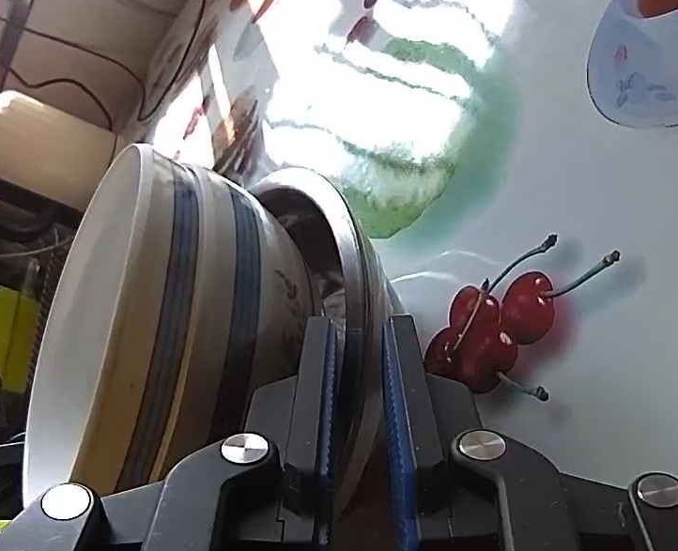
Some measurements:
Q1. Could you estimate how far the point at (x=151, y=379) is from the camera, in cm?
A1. 10.5

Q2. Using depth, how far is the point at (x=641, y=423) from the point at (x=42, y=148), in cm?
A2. 68.1

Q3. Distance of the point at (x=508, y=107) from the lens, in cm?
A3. 16.8

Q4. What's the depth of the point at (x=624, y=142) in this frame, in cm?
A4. 13.0

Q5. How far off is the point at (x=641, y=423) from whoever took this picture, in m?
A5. 0.110

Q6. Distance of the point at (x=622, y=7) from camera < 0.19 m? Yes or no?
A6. yes

